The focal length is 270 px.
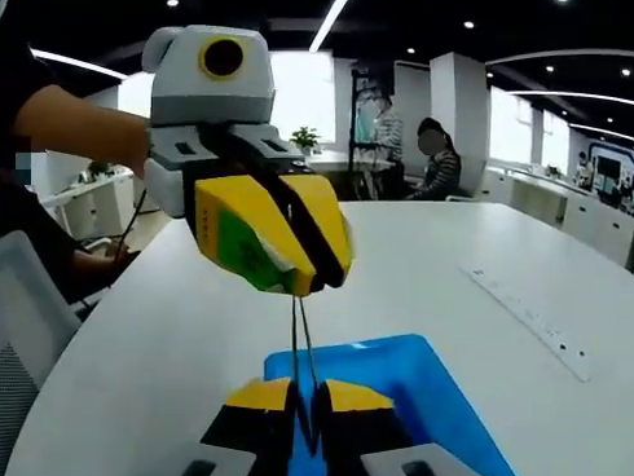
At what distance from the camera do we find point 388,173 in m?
2.420

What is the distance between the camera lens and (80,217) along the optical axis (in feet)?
8.511

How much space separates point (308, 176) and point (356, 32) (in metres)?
4.444

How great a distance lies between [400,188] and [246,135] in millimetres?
2506

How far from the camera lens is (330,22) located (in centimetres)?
264.2

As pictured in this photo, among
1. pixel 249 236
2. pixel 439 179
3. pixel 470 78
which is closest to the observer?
pixel 249 236

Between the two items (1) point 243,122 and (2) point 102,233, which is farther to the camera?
(2) point 102,233

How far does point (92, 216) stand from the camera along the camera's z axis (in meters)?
2.662

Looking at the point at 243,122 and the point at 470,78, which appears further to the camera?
the point at 470,78

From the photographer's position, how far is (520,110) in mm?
4013

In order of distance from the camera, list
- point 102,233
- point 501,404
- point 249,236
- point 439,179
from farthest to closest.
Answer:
1. point 102,233
2. point 439,179
3. point 501,404
4. point 249,236

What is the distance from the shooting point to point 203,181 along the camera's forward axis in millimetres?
83

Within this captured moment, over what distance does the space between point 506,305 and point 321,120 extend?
14.317 feet

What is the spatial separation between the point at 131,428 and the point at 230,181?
0.702 ft

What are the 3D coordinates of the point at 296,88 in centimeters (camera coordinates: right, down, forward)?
(-30.9, -243.0, 395.3)

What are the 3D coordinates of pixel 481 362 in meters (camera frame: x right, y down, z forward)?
(0.166, 0.121, 0.215)

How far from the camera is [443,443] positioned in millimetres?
132

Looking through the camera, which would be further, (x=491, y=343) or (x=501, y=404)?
(x=491, y=343)

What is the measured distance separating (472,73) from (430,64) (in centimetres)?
81.2

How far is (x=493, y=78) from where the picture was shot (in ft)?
12.232

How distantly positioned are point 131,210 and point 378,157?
121.77 inches

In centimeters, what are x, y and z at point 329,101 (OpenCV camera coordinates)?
(20.9, -224.4, 408.8)

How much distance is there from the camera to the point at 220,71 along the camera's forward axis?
0.423 ft
